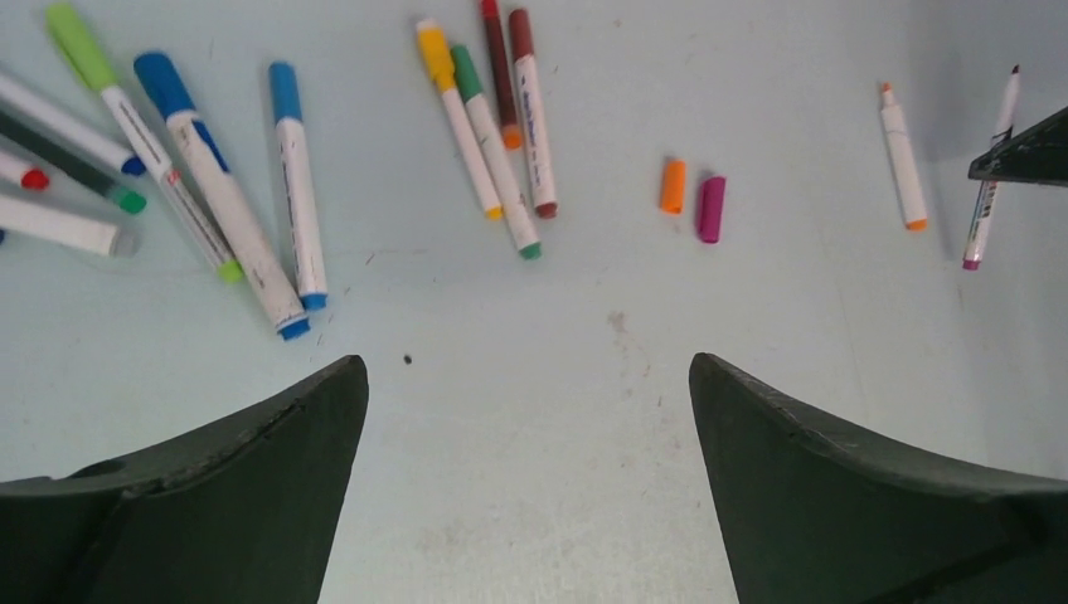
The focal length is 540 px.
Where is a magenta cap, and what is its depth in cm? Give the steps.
Pixel: (713, 188)
Opposite edges: (706, 241), (714, 177)
Span in the image = sqrt((714 - 706)**2 + (241 - 177)**2) = 64 px
Physical span ~ 4.1 cm
Depth = focal length * physical span / span in the image = 540 * 4.1 / 64 = 34.6 cm
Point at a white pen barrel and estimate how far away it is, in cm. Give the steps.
Pixel: (291, 128)
Opposite edges: (289, 118), (313, 295)
Span in the image = sqrt((313 - 289)**2 + (295 - 118)**2) = 179 px
Physical span ~ 8.7 cm
Depth = focal length * physical span / span in the image = 540 * 8.7 / 179 = 26.2 cm
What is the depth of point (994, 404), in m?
0.389
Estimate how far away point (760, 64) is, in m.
0.367
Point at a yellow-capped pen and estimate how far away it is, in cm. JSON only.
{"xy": [428, 30], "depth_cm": 28.6}
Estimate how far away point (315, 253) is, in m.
0.256
